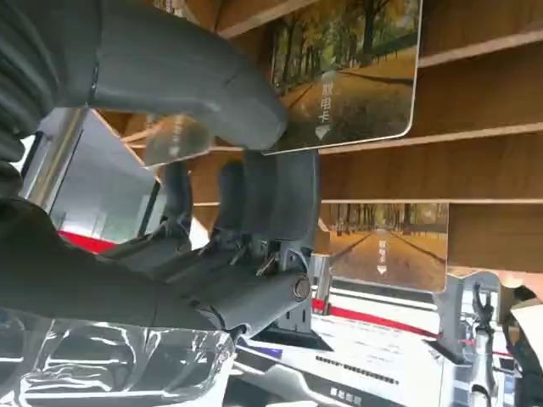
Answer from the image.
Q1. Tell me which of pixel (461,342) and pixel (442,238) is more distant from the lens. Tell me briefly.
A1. Pixel (461,342) is further away.

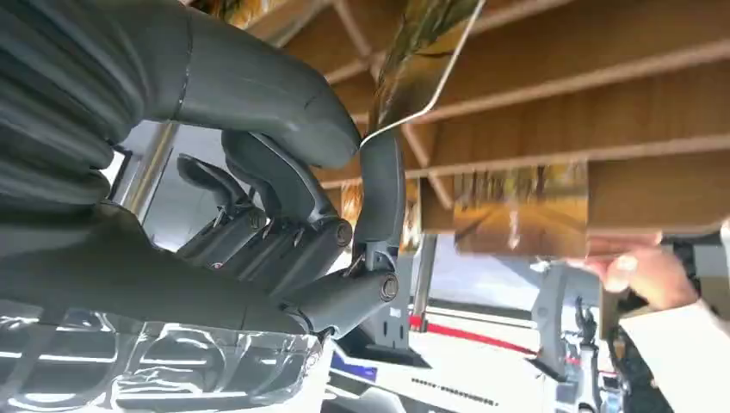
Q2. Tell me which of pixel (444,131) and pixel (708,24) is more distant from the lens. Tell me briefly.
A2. Pixel (444,131) is further away.

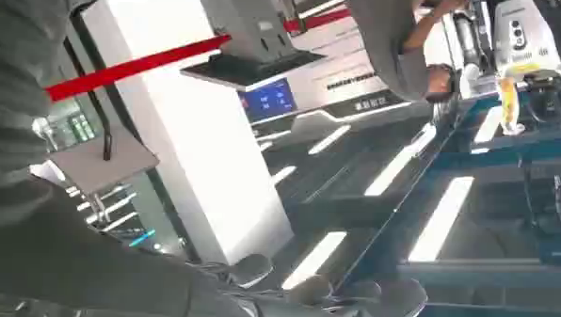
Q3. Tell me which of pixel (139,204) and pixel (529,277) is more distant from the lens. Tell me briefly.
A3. Pixel (139,204) is further away.

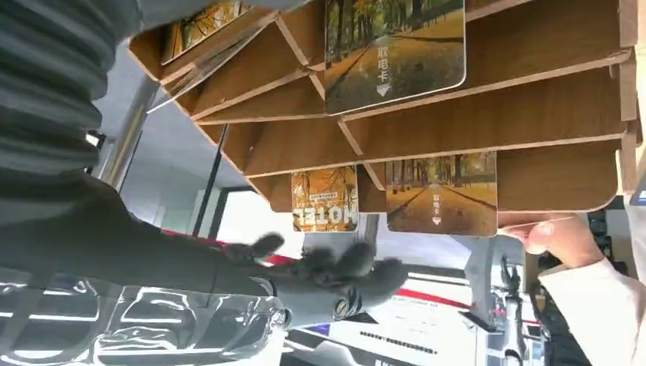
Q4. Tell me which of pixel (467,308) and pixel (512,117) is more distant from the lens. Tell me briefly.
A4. Pixel (467,308) is further away.

